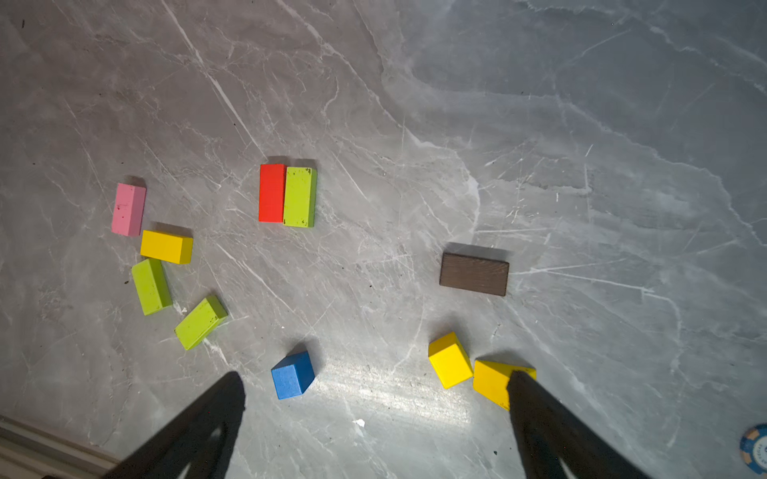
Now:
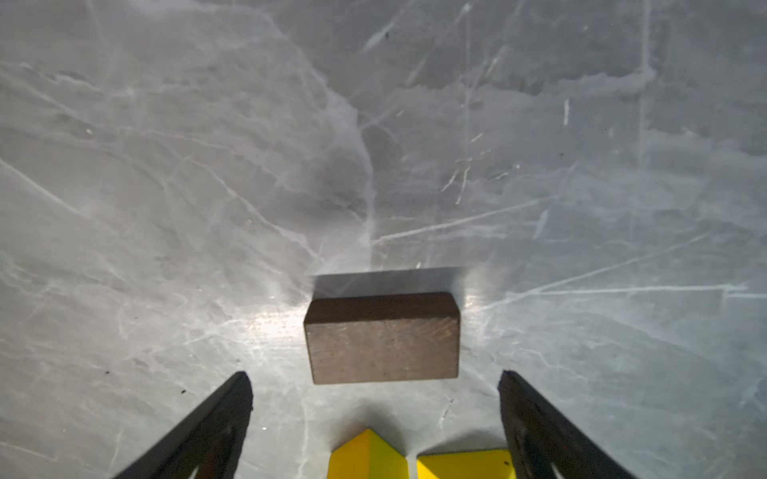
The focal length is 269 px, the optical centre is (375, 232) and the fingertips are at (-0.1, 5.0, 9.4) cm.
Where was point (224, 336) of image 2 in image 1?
[400, 261]
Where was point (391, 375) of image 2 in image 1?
[474, 287]
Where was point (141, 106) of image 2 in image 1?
[404, 170]
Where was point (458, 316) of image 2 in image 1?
[508, 270]
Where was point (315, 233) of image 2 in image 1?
[452, 224]
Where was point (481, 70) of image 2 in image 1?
[525, 178]
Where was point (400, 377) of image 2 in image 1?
[478, 289]
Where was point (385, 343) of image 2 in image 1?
[474, 270]
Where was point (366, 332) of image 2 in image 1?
[468, 263]
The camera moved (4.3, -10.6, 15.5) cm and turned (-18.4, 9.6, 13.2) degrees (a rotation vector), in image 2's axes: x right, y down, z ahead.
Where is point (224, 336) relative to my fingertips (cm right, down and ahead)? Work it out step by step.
In image 1: (400, 261)
Lens distortion: small
With the camera's turn undone = (400, 261) rotated by (18.4, -9.6, -13.2) degrees = (351, 173)
Disparity in y = 173 − 336 = -163 px
Pixels from centre = 173 − 232 = -59 px
Depth = (focal length × move down − pixels from centre × move ahead) / disparity = (269 × (-10.6) − (-59) × 15.5) / (-163) = (-2851.4 − (-914.5)) / (-163) = -1936.9 / (-163) = 11.9 cm
Right of the camera ≈ -6.6 cm
Down from the camera ≈ 4.3 cm
From the fingertips = (right, down, depth) − fingertips = (-6.6, 4.3, 11.9) − (-0.1, 5.0, 9.4) = (-6.5, -0.7, 2.5) cm
Would closing now pinch that exact spot? no
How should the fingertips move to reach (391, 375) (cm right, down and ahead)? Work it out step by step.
In image 1: (474, 287)
Lens distortion: small
With the camera's turn undone = (474, 287) rotated by (18.4, -9.6, -13.2) degrees = (425, 182)
Disparity in y = 182 − 375 = -193 px
Pixels from centre = 182 − 232 = -50 px
Depth = (focal length × move down − pixels from centre × move ahead) / disparity = (269 × (-10.6) − (-50) × 15.5) / (-193) = (-2851.4 − (-775)) / (-193) = -2076.4 / (-193) = 10.8 cm
Right of the camera ≈ 0.7 cm
Down from the camera ≈ 5.4 cm
From the fingertips = (right, down, depth) − fingertips = (0.7, 5.4, 10.8) − (-0.1, 5.0, 9.4) = (0.8, 0.4, 1.4) cm
Would closing now pinch that exact spot? maybe
